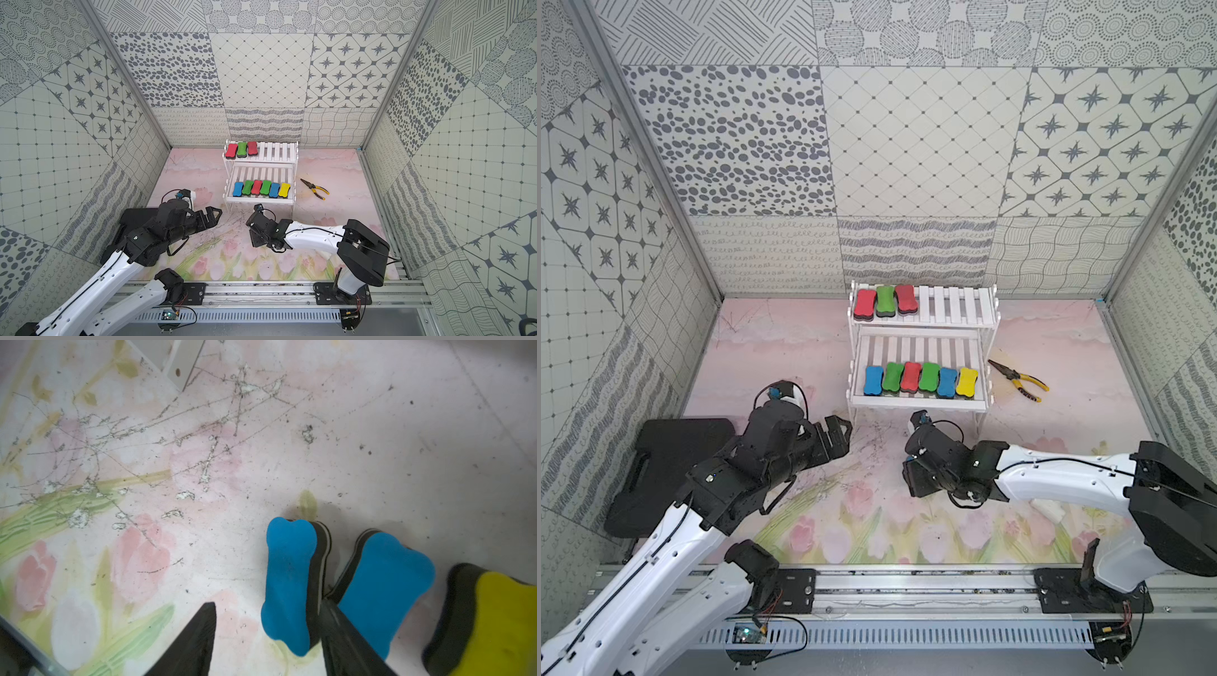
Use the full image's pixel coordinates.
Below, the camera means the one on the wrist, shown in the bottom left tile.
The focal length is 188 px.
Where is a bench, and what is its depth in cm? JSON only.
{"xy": [378, 441], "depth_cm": 13.2}
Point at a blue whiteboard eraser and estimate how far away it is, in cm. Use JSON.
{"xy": [287, 588], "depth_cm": 11.3}
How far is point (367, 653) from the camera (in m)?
0.06
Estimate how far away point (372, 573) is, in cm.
11.1
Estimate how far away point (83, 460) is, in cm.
18.7
